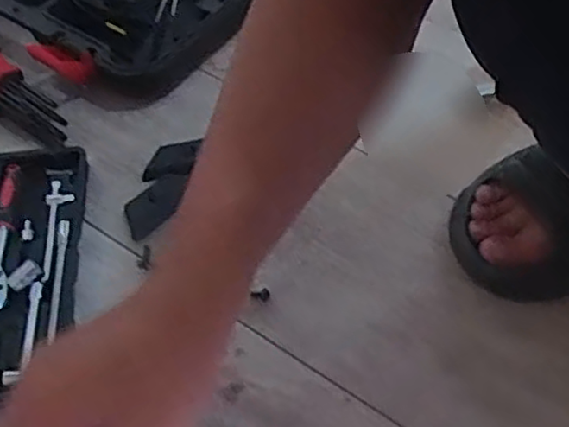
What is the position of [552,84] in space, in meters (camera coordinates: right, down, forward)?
(0.156, -0.075, 0.395)

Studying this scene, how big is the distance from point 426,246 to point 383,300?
0.215ft

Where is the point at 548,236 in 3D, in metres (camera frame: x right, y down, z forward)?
(0.205, 0.018, 0.527)

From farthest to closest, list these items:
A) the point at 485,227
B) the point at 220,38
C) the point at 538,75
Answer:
the point at 220,38 → the point at 485,227 → the point at 538,75

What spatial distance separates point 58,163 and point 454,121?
35.3 cm

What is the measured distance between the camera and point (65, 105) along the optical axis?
623 millimetres

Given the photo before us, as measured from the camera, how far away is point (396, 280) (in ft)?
1.805

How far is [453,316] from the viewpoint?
522 mm

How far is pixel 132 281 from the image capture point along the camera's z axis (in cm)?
53.6

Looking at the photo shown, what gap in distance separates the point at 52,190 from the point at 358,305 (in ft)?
0.879

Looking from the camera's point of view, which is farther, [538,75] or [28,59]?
[28,59]

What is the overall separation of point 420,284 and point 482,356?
0.244 feet

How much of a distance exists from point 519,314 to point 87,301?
0.330 meters

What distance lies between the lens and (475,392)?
484 mm

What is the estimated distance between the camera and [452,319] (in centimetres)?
52.0

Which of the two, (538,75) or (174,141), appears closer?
(538,75)

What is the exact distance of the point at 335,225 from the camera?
0.585 meters

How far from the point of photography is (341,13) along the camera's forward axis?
1.199 feet

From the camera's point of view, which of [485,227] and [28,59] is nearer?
[485,227]

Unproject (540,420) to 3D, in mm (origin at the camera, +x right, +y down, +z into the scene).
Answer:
(177, 143, 472)

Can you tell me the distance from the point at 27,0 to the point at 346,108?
1.395ft

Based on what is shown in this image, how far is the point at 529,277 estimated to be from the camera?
0.526m

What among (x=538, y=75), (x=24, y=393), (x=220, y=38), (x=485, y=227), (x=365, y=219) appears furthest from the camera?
(x=220, y=38)
